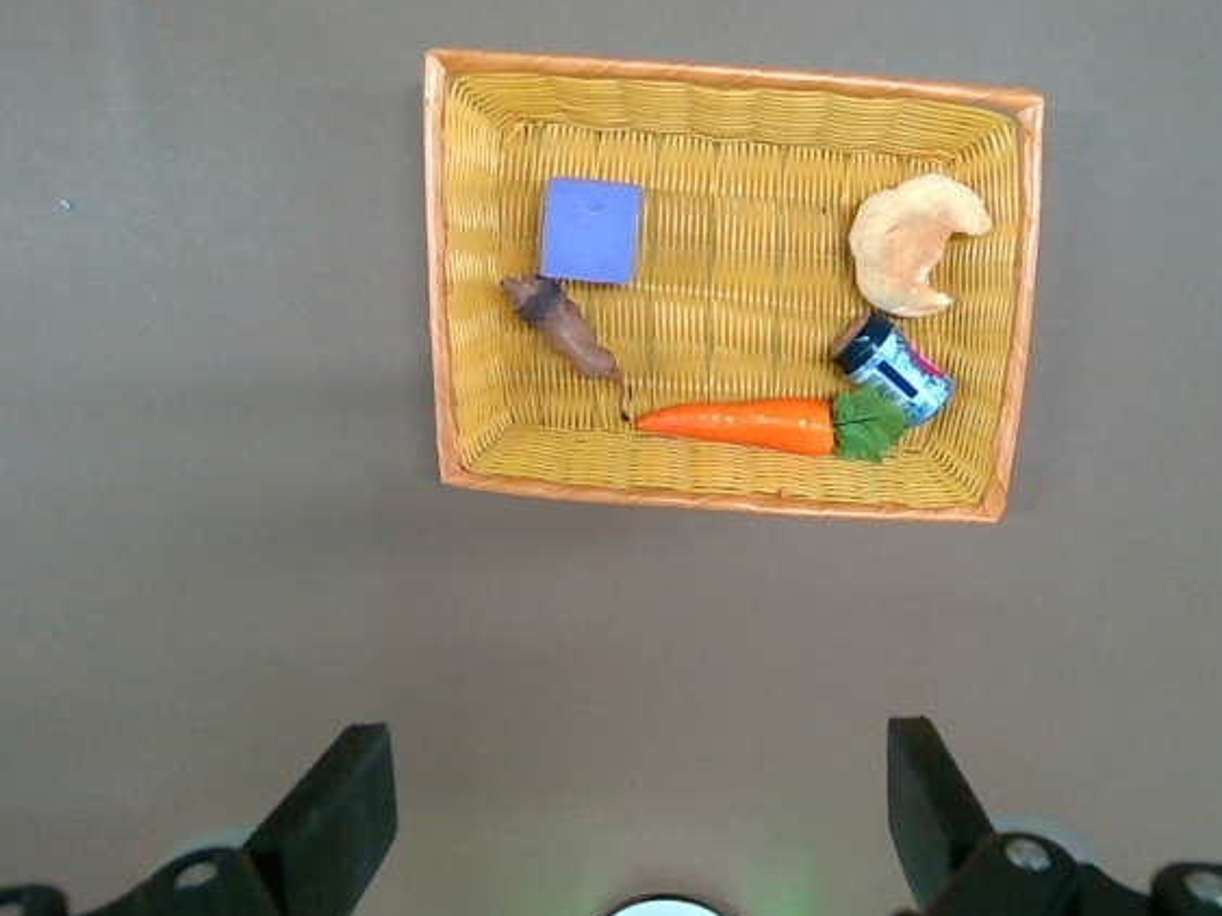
**Question:** Please, the length of the small blue can at [875, 357]? Roughly is fine. Answer in a sentence.
**Answer:** I make the small blue can at [875, 357] about 8 centimetres.

**Question:** Quick check: width of the small blue can at [875, 357]? Roughly is fine. Tell me briefly.
**Answer:** 4 centimetres, roughly.

**Question:** Estimate the purple cube at [591, 215]'s real width, not how big it looks in the image. Roughly is fine. Tell me briefly.
**Answer:** roughly 6 centimetres

**Question:** The yellow wicker tray at [754, 163] — how wide is it in reality? Roughly is fine. Tell me briefly.
**Answer:** About 39 centimetres across.

